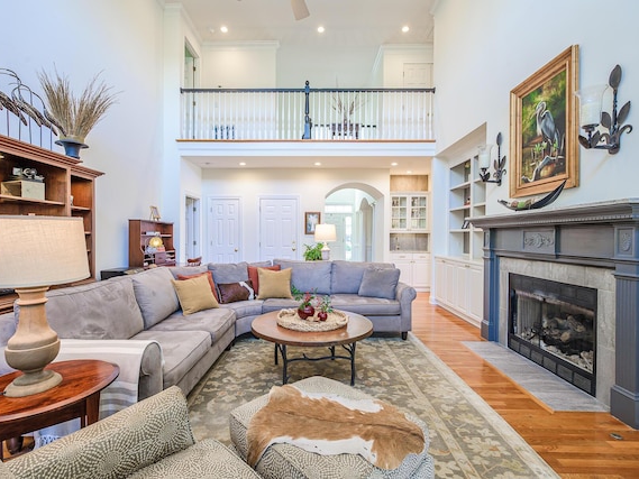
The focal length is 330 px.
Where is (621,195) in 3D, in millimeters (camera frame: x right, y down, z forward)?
(2056, -299, 2292)

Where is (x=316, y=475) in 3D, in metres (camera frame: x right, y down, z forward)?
(-0.01, 0.78, 1.08)

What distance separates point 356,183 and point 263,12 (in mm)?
3648

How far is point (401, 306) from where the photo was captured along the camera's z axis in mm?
3770

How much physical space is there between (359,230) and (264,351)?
7.18m

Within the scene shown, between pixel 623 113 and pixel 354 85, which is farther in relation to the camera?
pixel 354 85

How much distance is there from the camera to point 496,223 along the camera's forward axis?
11.6 feet

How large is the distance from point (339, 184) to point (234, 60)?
3581mm

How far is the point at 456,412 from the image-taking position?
2268 millimetres

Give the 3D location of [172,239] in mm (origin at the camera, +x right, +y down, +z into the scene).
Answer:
(-2514, -1, 5468)

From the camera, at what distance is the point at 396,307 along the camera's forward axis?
3.75 metres

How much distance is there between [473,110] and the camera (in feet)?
14.3

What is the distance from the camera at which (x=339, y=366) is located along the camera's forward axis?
2.97 metres

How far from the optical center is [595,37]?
8.27 feet

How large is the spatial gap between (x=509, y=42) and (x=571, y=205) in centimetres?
218

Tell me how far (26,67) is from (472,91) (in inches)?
193

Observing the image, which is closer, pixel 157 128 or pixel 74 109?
pixel 74 109

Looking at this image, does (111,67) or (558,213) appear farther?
(111,67)

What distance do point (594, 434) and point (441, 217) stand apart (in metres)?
3.95

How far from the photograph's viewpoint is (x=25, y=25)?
2.77 meters

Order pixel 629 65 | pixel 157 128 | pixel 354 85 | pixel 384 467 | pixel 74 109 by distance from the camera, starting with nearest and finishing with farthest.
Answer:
pixel 384 467
pixel 629 65
pixel 74 109
pixel 157 128
pixel 354 85

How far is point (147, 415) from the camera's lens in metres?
1.10

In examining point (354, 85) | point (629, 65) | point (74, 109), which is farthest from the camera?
point (354, 85)
